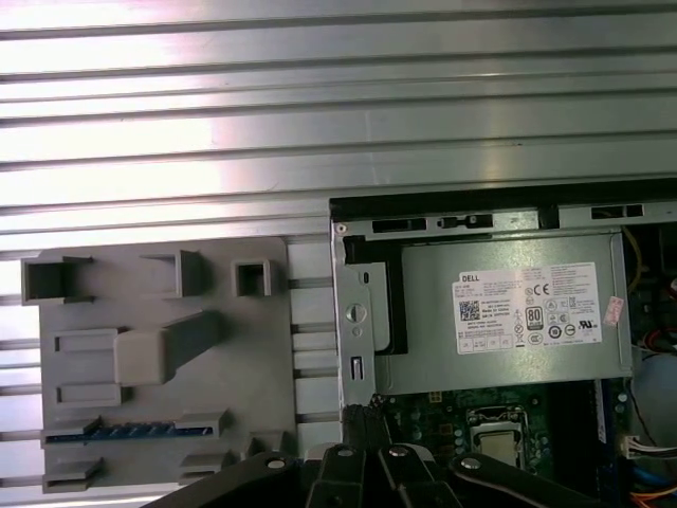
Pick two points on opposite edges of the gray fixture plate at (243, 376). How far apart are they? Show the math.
Real size ≈ 21.6 cm
Edge pixels: (43, 368), (291, 356)
Size in pixels = √((291 - 43)² + (368 - 356)²) = 248 px
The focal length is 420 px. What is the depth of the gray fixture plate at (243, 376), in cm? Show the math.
Distance = focal length · real size / size in pixels = 420 · 21.6 / 248 = 36.6 cm
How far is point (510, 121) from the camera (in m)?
0.382
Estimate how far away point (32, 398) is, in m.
0.367
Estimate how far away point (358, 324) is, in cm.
20.3
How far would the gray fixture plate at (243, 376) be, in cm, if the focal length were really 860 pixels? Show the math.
Distance = focal length · real size / size in pixels = 860 · 21.6 / 248 = 74.9 cm
